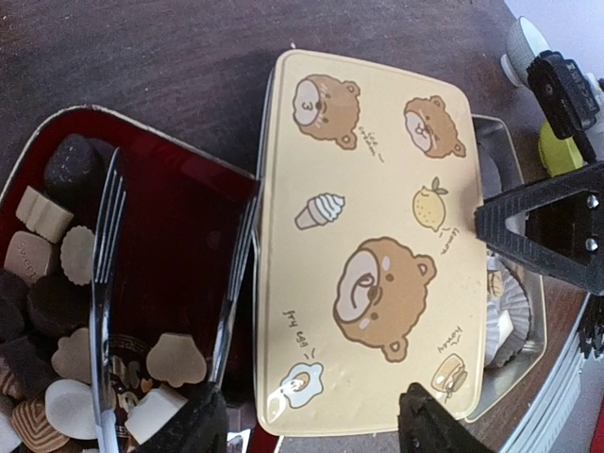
Query: Keeping the red tray at pixel x=190, y=180 where it is, which way must the chocolate at pixel x=57, y=237 be moved to reach it, right or left?
Result: Right
Query: Should the gripper move up or down in the image if it needs to get closer to the chocolate at pixel x=57, y=237?
Result: Up
Query: Does forward motion of 0.02m put the gripper's fingertips on the far side of the point level with the chocolate at pixel x=57, y=237? Write 1 for yes and 0 for no.
Result: 0
Query: To avoid the red tray at pixel x=190, y=180, does the gripper need to move down or up in the image?
Result: Down
